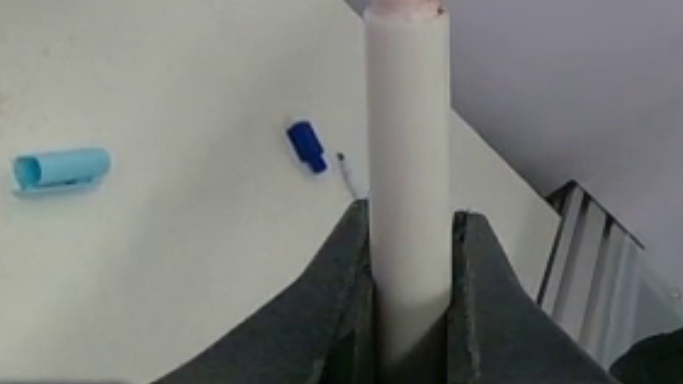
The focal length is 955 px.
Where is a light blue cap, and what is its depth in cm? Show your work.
Position in the image: (59, 168)
Edges: (13, 177), (109, 166)
Size in pixels = sqrt((109 - 13)^2 + (177 - 166)^2) = 97 px
Physical size ≈ 4.4 cm
Distance from the camera = focal length * physical size / size in pixels = 955 * 4.4 / 97 = 43.3 cm
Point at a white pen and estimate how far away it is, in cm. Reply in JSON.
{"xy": [409, 137], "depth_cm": 10.0}
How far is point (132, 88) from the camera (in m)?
0.536
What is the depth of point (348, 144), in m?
0.645
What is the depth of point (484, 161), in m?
0.757
